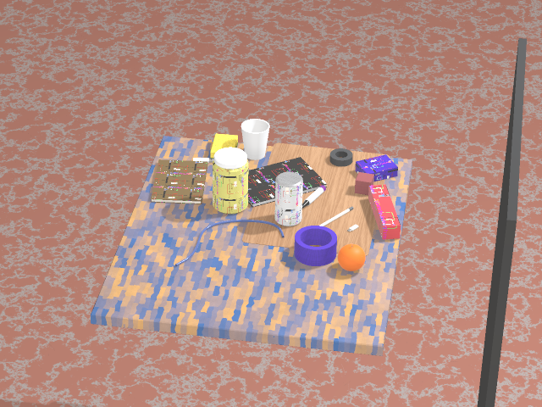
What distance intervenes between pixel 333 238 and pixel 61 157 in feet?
7.327

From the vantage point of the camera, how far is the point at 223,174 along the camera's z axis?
3993 mm

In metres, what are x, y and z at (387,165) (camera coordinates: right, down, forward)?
(0.298, -0.096, 4.204)

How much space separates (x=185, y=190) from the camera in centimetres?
413.0

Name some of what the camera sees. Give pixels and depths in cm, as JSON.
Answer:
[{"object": "box", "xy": [384, 212], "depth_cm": 400.6}]

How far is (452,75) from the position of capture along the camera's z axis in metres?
6.472

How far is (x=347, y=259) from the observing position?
150.91 inches

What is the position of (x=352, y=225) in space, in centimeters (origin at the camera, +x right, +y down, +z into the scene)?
(20.0, 5.5, 401.7)

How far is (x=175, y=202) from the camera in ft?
13.447

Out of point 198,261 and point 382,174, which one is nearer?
point 198,261

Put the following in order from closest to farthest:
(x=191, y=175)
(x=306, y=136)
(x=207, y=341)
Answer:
(x=191, y=175) < (x=207, y=341) < (x=306, y=136)

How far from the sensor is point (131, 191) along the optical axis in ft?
18.846

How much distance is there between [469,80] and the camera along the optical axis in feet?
21.130

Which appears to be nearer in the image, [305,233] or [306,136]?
[305,233]

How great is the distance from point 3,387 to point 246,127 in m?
1.187

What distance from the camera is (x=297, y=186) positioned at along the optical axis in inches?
155.77

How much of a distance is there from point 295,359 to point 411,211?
0.909 metres

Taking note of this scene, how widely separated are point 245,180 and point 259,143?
9.48 inches
